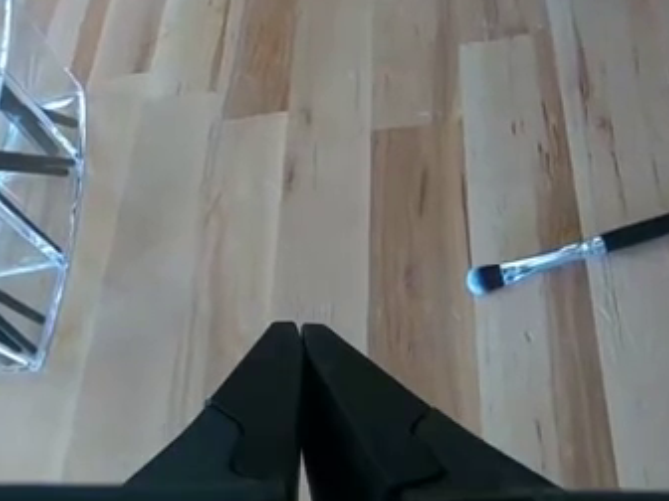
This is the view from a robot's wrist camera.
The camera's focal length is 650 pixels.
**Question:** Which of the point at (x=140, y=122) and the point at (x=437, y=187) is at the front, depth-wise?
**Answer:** the point at (x=437, y=187)

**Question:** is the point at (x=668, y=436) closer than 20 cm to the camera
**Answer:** no

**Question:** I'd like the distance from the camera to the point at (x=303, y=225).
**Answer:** approx. 30.8 cm

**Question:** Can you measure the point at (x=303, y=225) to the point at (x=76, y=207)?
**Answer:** approx. 13.2 cm

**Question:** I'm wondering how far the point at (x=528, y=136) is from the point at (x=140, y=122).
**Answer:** approx. 20.8 cm

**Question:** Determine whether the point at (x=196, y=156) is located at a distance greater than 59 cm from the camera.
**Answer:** no

